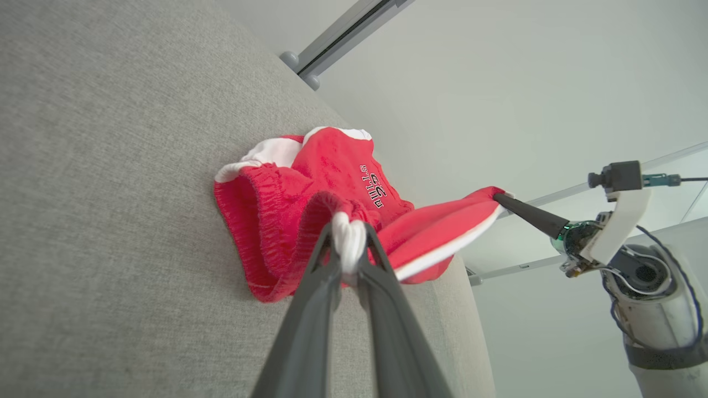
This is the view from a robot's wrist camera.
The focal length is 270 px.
Prompt: For the elastic waistband at (x=260, y=221) and the surface at (x=321, y=21), which is farther from the camera? Answer in JSON.
Response: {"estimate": "surface at (x=321, y=21)"}

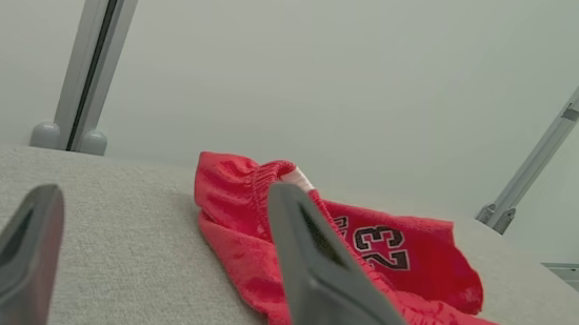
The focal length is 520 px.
Prompt: For the surface at (x=547, y=78) and the surface at (x=140, y=166), which is farther from the camera? Answer in JSON.
Response: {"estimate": "surface at (x=547, y=78)"}

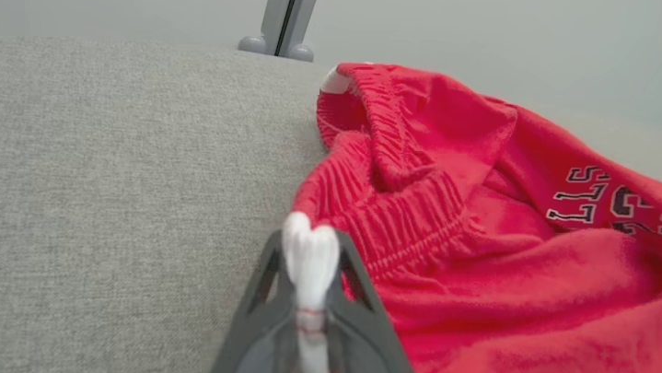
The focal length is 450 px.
Prompt: For the surface at (x=98, y=307) and the surface at (x=245, y=236), which is farther from the camera? Answer in JSON.
Response: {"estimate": "surface at (x=245, y=236)"}

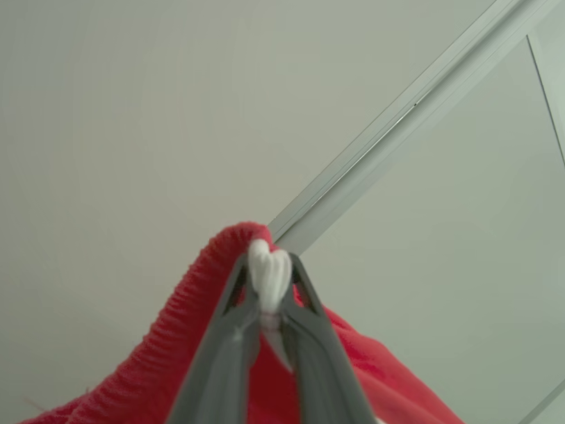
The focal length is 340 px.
Prompt: For the surface at (x=146, y=228) and the surface at (x=498, y=306), which is farther from the camera? Answer in JSON.
Response: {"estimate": "surface at (x=498, y=306)"}

